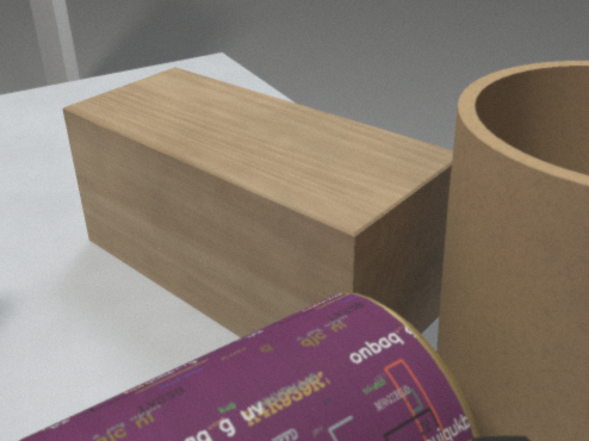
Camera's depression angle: 33°
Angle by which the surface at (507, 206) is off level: 89°
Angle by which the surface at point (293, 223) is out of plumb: 0°
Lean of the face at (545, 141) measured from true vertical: 1°
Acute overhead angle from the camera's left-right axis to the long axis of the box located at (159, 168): 40°
